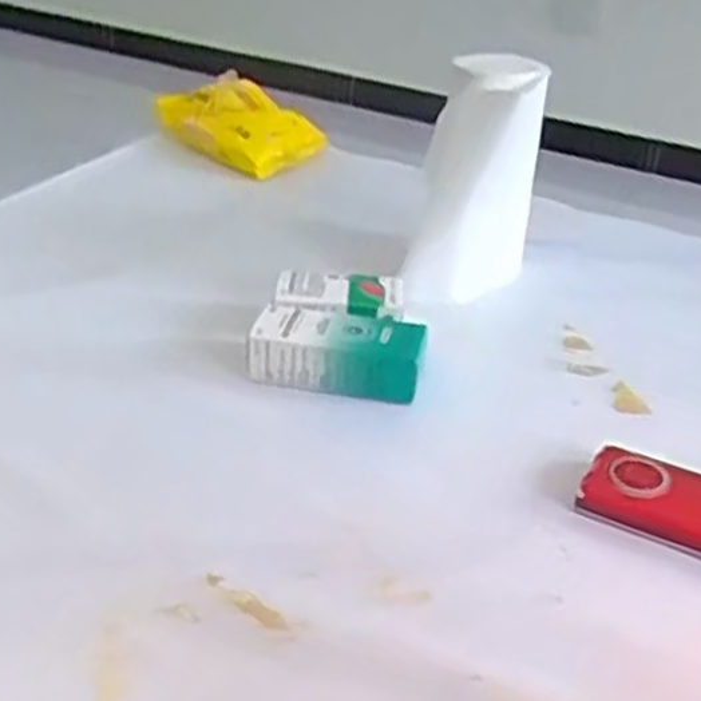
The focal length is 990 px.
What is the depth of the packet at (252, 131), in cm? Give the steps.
Edges: (167, 94), (297, 165)
Real size ≈ 12.8 cm
Apparent size = √((297 - 167)² + (165 - 94)²) = 148 px
Depth = focal length × real size / apparent size = 990 × 12.8 / 148 = 85.6 cm
